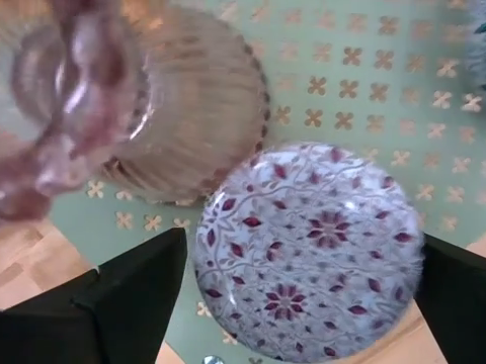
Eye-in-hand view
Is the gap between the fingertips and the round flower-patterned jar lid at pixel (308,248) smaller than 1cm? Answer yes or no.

no

